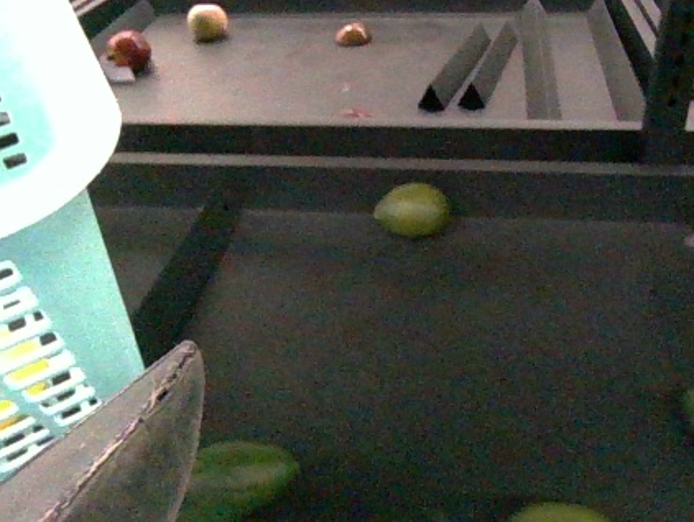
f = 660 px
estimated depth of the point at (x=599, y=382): 24.2 inches.
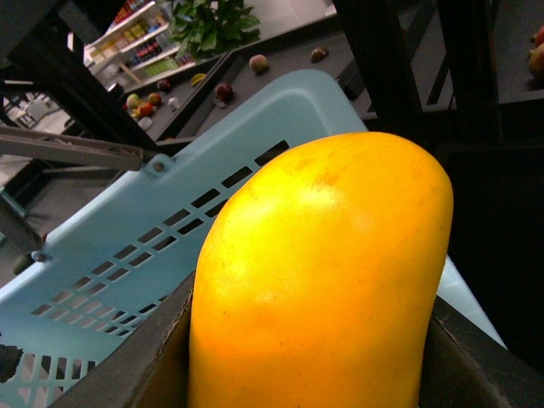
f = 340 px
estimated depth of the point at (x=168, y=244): 11.3 inches.
